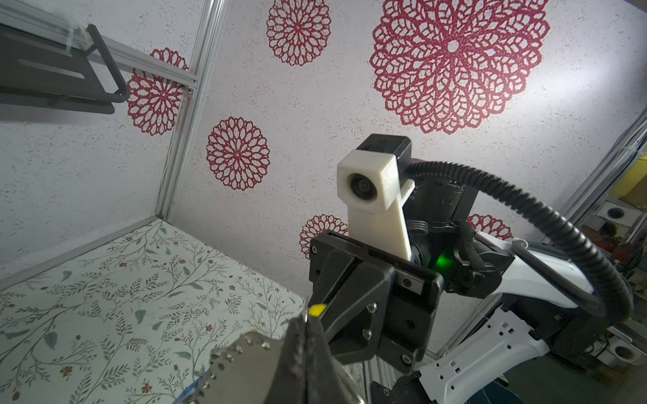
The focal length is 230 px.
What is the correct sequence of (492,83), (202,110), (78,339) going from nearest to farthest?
(78,339), (492,83), (202,110)

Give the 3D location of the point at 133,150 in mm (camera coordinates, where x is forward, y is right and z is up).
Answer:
(580, -433, 118)

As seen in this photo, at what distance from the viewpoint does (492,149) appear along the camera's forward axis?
57.8cm

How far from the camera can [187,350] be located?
43.6 centimetres

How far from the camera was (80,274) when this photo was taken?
467 mm

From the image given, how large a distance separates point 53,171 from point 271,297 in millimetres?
537

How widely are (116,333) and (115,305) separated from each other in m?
0.06

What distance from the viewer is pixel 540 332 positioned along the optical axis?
1.117 feet

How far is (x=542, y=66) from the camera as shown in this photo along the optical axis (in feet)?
1.71

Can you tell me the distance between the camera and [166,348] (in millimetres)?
422

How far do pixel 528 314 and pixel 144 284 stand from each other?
2.399 ft

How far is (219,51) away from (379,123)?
0.48 metres

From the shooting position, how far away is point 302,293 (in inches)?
30.58

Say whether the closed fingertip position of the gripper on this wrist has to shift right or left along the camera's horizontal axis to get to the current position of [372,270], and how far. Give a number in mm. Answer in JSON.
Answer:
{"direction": "right", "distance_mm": 48}

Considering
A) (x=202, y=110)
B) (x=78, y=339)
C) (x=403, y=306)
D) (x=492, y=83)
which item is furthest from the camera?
(x=202, y=110)

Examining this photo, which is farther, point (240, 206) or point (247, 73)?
point (240, 206)

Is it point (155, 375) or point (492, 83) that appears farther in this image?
point (492, 83)

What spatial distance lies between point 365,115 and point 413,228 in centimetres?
46.9

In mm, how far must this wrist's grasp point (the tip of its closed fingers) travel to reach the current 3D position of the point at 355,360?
91

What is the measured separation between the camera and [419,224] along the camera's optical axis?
21.1 cm

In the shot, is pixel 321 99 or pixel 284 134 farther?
pixel 284 134

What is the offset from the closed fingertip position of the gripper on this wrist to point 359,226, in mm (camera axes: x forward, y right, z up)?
(90, 46, 31)

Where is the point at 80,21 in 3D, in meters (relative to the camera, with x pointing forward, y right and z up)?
(0.367, -0.361, 0.273)

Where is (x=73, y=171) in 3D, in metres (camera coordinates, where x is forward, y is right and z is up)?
(0.465, -0.472, 0.055)

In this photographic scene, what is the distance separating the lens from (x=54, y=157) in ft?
1.38

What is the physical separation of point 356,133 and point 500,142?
0.36m

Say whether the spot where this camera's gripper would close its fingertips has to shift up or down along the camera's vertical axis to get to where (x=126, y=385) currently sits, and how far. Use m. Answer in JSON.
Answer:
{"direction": "down", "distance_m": 0.222}
